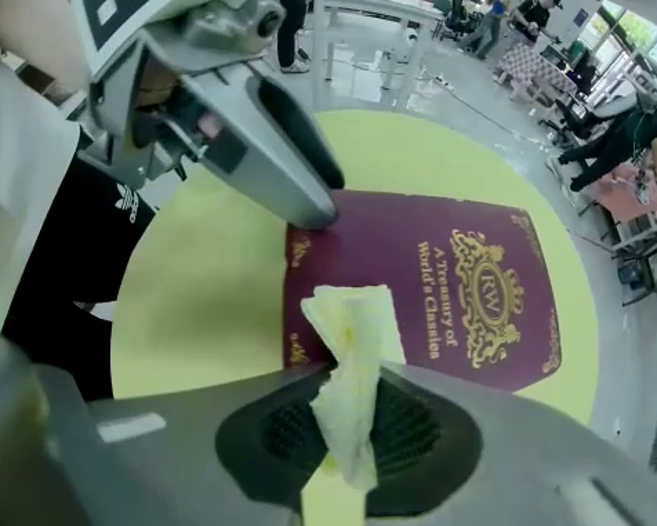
direct distance the spot at pixel (432,134)–the spot at pixel (337,178) (mm):
185
direct distance the spot at pixel (541,325)–the spot at pixel (200,247) (mm):
298
direct distance the spot at pixel (297,236)–the spot at pixel (450,256) (mm):
108
closer to camera (the spot at pixel (450,256) vs the spot at pixel (200,247)):
spot at pixel (450,256)
